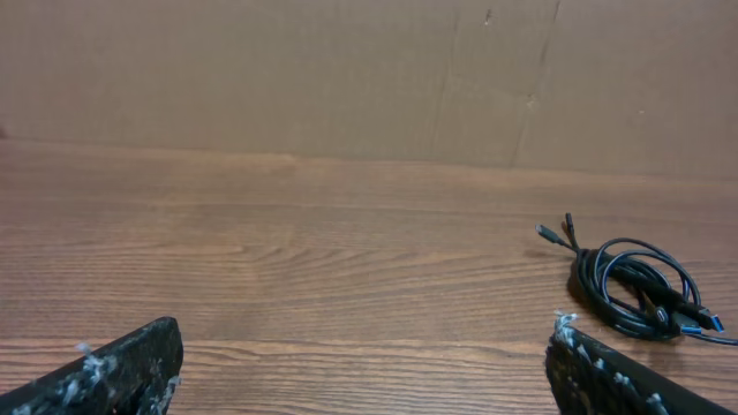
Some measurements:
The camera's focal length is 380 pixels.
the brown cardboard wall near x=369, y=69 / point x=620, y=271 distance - 41.2 cm
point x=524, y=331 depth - 32.5 cm
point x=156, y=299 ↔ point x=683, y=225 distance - 65.1 cm
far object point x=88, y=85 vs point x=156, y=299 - point x=88, y=85
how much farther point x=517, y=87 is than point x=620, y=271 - 19.5 cm
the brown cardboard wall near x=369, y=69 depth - 55.3 cm
